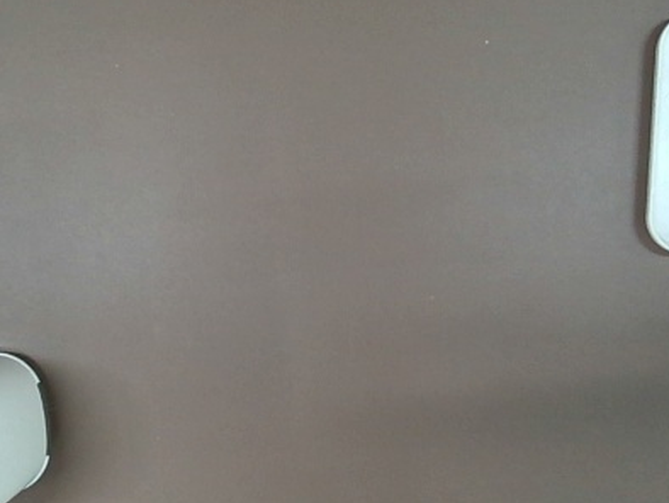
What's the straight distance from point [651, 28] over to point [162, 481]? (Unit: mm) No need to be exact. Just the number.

629

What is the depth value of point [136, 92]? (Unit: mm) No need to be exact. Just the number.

617

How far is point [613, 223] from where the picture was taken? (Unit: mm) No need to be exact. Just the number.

655

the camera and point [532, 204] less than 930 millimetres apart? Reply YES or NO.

YES.

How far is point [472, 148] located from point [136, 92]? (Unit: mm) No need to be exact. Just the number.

320

